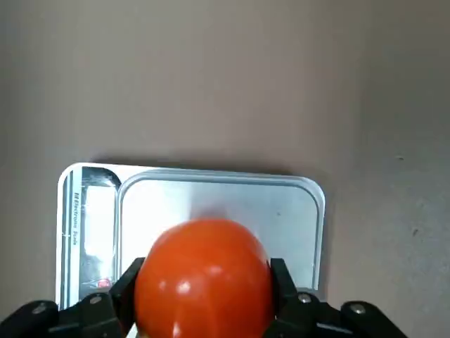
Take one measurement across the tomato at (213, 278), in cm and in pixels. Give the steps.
True span ≈ 6.2 cm
Opposite edges: (137, 278), (271, 278)
Apparent span = 271 − 137 = 134 px
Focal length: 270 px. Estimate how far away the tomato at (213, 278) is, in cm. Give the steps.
Depth = focal length × true span / apparent span = 270 × 6.2 / 134 = 12.5 cm
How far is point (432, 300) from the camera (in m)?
0.232
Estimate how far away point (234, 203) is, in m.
0.195
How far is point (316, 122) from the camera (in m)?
0.221
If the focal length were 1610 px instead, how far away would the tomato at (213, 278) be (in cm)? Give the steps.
Depth = focal length × true span / apparent span = 1610 × 6.2 / 134 = 74.5 cm
